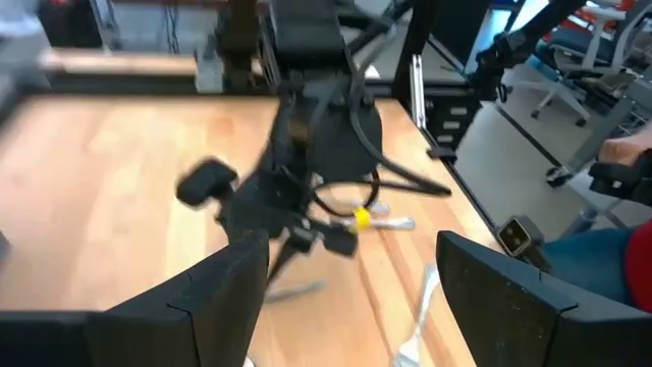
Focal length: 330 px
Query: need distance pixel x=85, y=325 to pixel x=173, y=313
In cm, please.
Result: 2.1 centimeters
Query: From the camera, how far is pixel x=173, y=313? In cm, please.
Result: 5.5 centimeters
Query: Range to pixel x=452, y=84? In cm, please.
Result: 83.3 centimeters
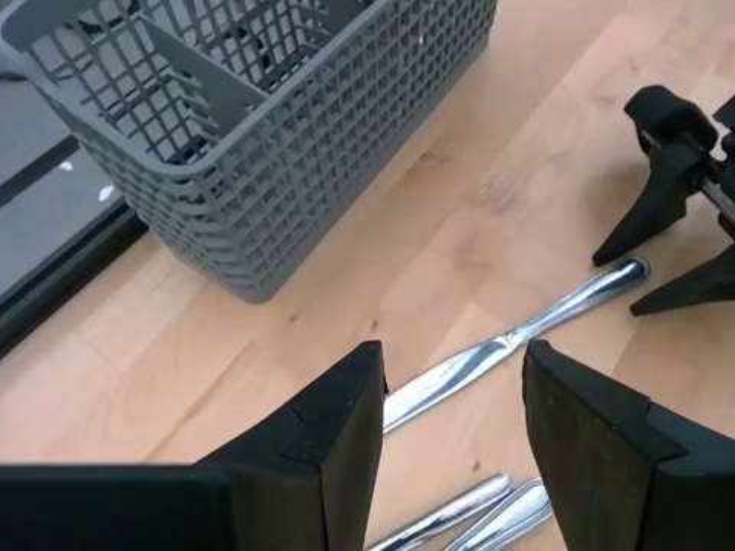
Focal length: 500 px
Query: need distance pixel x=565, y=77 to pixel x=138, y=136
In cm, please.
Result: 32.8 centimeters
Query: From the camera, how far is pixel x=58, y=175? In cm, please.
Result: 153.3 centimeters
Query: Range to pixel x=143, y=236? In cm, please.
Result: 34.5 centimeters
